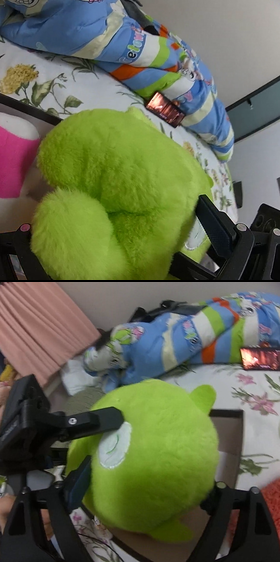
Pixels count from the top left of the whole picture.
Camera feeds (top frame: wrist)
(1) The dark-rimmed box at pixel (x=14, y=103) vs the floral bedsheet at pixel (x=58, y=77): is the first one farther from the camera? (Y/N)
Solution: N.
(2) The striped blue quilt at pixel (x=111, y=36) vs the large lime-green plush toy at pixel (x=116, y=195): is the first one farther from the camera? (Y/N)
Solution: Y.
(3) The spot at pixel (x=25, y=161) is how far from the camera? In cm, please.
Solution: Its depth is about 11.2 centimeters.
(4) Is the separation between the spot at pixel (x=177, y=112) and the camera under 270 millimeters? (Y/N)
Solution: N.
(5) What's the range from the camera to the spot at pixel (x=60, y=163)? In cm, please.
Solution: About 8.1 centimeters from the camera.
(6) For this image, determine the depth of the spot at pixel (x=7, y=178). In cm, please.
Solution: Close to 8.9 centimeters.
